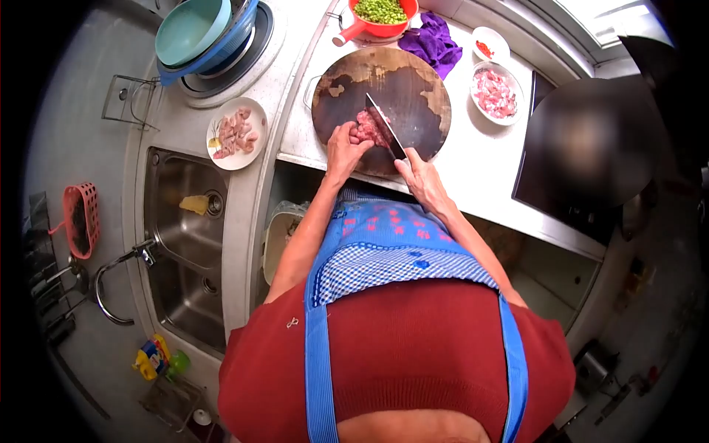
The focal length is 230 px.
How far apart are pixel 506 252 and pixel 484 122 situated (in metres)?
1.402

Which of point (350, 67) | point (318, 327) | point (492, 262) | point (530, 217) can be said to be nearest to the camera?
point (318, 327)

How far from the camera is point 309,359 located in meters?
0.159

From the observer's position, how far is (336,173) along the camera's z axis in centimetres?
38.8

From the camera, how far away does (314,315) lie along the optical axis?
0.193 metres

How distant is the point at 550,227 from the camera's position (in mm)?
596

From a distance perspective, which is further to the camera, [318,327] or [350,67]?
[350,67]

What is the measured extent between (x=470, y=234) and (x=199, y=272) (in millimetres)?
889

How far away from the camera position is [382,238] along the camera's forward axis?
29.3 centimetres

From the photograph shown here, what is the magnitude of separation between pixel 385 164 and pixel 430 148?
113 mm

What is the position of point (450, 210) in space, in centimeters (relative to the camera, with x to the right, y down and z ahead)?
(13.9, -1.6, 37.7)

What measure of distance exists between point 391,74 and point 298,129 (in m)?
0.259

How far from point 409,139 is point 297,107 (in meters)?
0.287

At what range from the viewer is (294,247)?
36.0 cm

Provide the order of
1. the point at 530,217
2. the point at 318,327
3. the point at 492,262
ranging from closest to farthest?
the point at 318,327 < the point at 492,262 < the point at 530,217

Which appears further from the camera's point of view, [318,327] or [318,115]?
[318,115]

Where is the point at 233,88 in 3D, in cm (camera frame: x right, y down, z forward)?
(-33.2, -31.7, 40.8)

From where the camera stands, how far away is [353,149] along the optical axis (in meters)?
0.403

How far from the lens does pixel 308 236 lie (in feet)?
1.214

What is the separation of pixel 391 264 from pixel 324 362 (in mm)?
120

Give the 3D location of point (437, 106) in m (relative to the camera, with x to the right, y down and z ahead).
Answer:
(0.156, -0.264, 0.470)

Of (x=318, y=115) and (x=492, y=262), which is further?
(x=318, y=115)

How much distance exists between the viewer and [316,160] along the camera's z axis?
522 millimetres
